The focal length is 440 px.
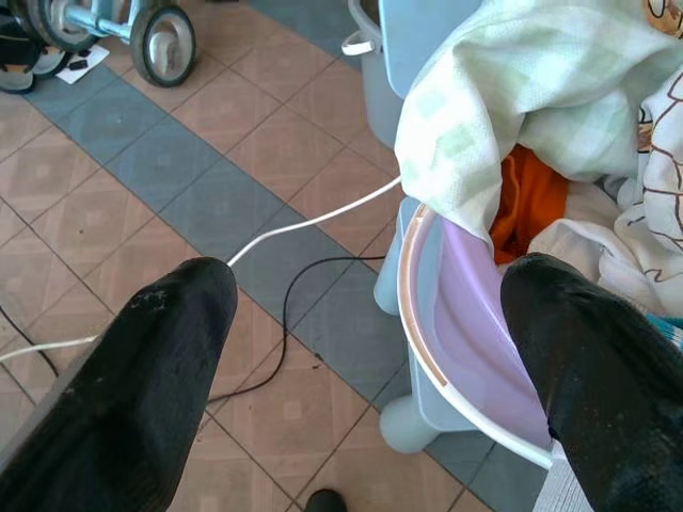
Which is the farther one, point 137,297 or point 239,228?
point 239,228

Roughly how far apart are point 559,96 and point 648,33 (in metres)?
0.037

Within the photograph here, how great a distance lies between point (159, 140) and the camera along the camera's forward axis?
0.985 metres

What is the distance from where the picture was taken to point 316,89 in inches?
40.07

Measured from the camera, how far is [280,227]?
2.928ft

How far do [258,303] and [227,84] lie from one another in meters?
0.556

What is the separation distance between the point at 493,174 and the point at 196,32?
45.46 inches

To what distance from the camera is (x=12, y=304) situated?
85.6 cm

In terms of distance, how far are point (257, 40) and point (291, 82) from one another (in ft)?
0.566

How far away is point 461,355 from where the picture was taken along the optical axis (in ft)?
0.776

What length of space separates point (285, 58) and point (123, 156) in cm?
45.1

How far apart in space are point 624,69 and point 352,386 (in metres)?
0.672

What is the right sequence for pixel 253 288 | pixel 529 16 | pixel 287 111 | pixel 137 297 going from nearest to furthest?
pixel 137 297, pixel 529 16, pixel 253 288, pixel 287 111

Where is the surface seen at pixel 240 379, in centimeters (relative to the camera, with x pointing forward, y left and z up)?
(77.9, 18.7, -22.4)

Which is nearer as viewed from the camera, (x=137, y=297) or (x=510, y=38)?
(x=137, y=297)

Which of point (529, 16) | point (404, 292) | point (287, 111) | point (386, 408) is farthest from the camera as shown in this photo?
point (287, 111)

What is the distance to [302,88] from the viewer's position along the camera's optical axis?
102.1cm

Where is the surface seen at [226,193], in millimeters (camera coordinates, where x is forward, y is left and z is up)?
(927, 253, 133)

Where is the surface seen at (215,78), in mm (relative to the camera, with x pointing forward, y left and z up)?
(1045, 314, 431)

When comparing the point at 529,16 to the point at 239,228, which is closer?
the point at 529,16

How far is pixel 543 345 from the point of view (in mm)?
82

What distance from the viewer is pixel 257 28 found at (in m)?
1.104

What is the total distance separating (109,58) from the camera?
108.5cm
